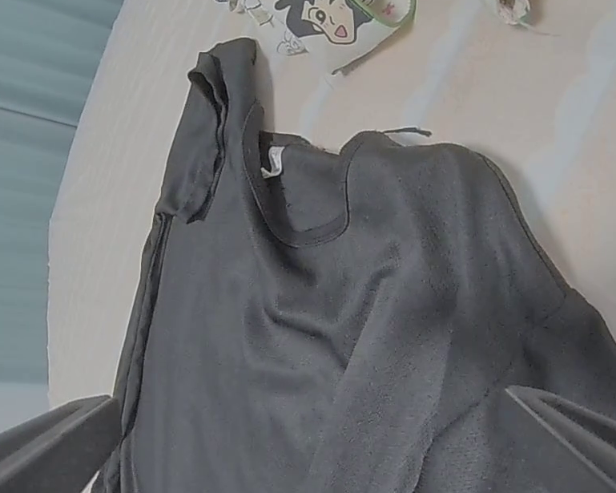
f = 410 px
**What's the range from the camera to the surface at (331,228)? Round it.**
8 in

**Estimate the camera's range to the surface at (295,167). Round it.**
10 in

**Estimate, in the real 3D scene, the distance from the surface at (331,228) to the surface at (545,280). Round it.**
4 in

